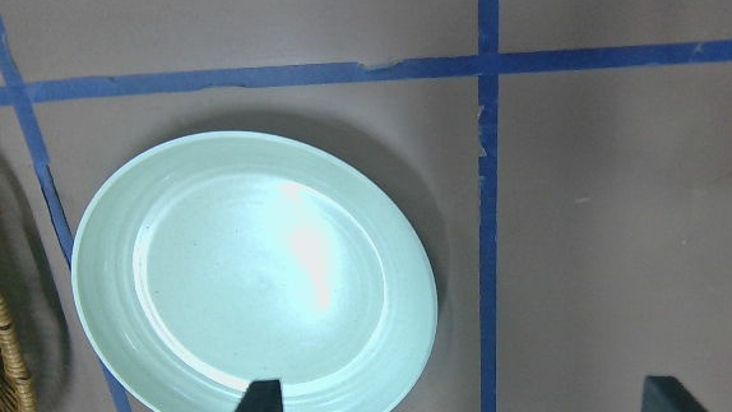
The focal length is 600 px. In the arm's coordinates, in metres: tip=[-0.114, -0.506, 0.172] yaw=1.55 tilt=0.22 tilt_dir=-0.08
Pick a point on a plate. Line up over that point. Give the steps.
Plate: pixel (239, 258)
Where the gripper would land: (450, 186)
Offset right in the image ≈ -0.116 m
Offset up in the image ≈ -0.039 m
Image right, in the arm's axes = (cos(yaw), sin(yaw)) = (cos(1.55), sin(1.55)) = (0.021, 1.000)
Image up, in the arm's axes = (-sin(yaw), cos(yaw)) = (-1.000, 0.021)
Move = offset right · image right + offset up · image up = -0.116 · (0.021, 1.000) + (-0.039) · (-1.000, 0.021) = (0.037, -0.117) m
New position = tip + move = (-0.114, -0.506) + (0.037, -0.117) = (-0.077, -0.623) m
Distance to move = √(0.037² + (-0.117)²) = 0.123 m
Lined up before the move (within 0.02 m)? 0.123 ≥ 0.02, so no
